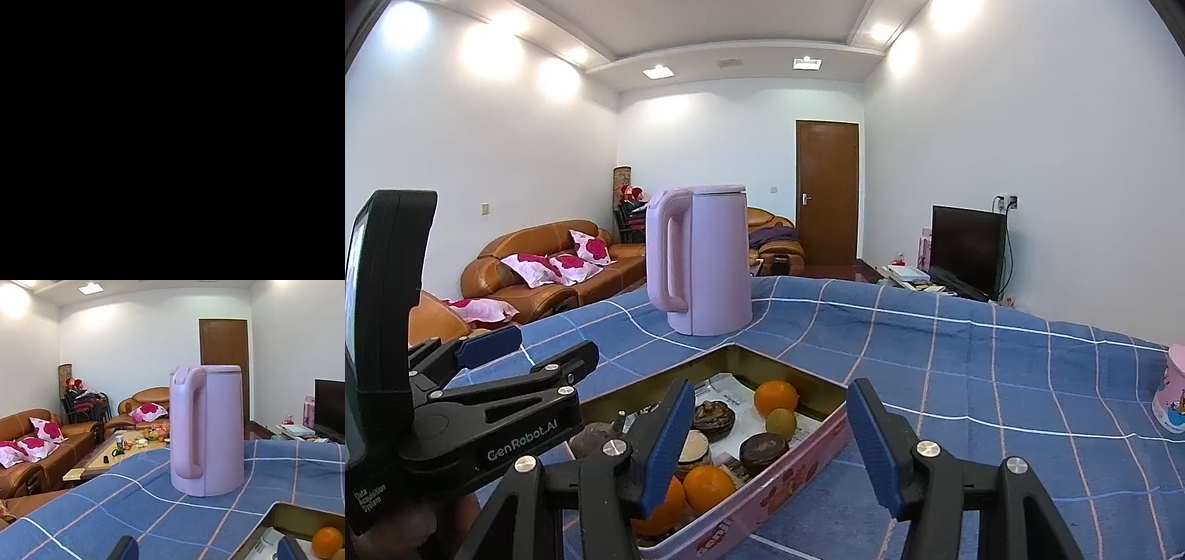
### Please report the distance between the lens and the worktop seen at (142,523). (in m)
Somewhere near 0.315 m.

### What depth does the camera see the pink kettle seen at (207,430) at in m?
Maybe 0.371 m.

### Estimate how far from the lens point (151,403) is. (in m)
Around 3.643 m.

### Say the depth of point (61,497). (in m)
The depth is 0.357 m.

